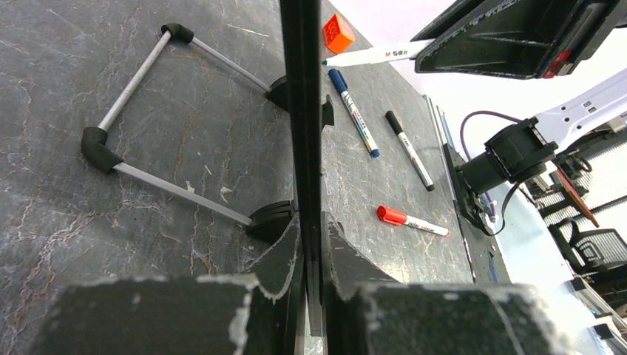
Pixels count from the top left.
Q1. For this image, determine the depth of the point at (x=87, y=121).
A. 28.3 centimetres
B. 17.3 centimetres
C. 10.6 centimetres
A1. B

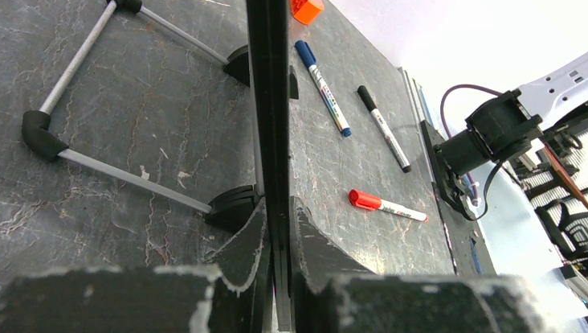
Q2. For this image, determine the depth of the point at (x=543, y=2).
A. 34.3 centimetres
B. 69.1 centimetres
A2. B

